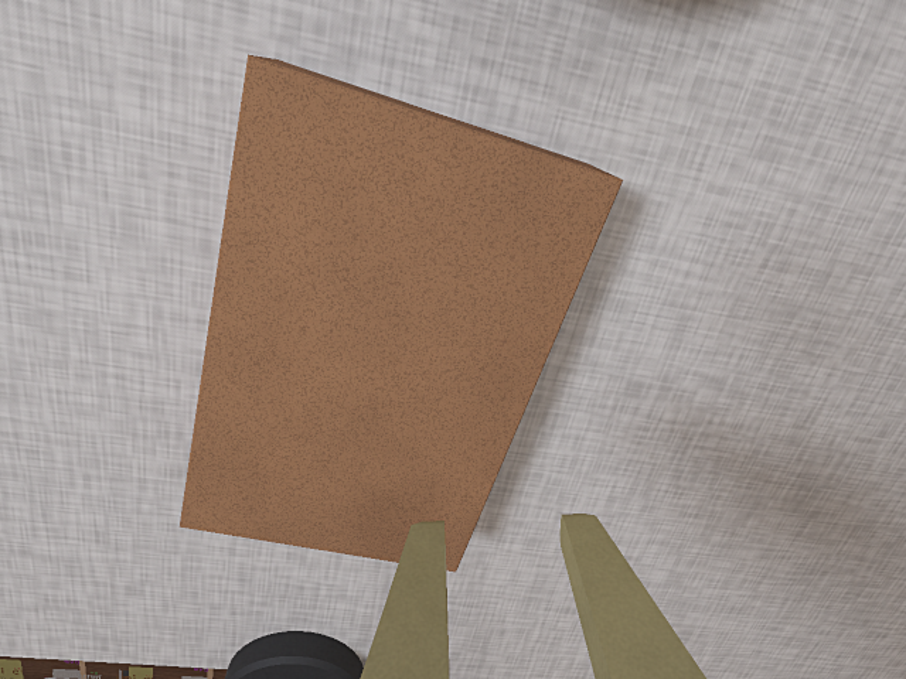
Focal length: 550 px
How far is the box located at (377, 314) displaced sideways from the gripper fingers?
Left by 36 mm.

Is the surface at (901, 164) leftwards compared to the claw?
No.

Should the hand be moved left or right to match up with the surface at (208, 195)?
Left.

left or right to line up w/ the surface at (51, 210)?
Left.

